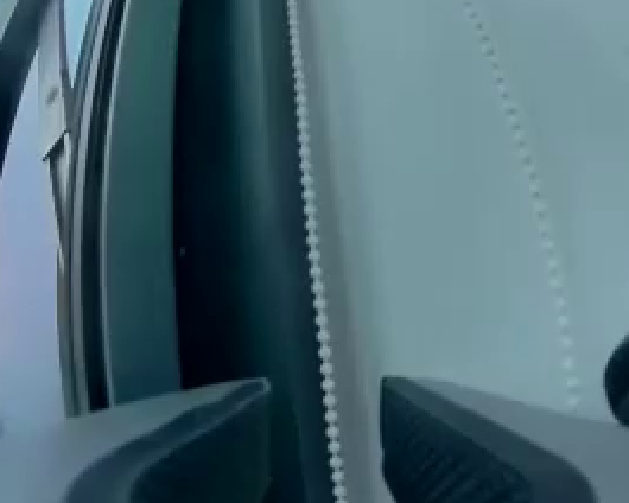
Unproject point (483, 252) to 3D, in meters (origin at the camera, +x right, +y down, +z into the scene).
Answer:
(0.068, 0.001, 0.136)

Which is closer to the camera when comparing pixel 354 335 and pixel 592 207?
pixel 592 207

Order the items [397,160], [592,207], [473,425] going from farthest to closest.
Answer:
1. [397,160]
2. [592,207]
3. [473,425]

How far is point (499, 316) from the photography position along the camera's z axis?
132 millimetres

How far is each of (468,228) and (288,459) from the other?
0.112m

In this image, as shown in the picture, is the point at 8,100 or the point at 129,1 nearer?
the point at 129,1

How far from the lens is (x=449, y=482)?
0.070 meters

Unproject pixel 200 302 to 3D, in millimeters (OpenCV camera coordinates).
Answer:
(-46, 21, 143)

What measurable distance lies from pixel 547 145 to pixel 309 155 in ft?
0.349

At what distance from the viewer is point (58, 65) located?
0.596 ft

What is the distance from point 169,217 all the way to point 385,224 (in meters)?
0.090

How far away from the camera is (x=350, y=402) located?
15.4 centimetres

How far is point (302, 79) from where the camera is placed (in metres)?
0.174

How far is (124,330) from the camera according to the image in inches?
4.33

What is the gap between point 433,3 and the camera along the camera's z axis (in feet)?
0.486

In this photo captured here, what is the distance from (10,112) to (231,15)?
21.4 centimetres

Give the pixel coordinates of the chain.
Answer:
(312, 212)

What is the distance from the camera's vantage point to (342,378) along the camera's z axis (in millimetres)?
156
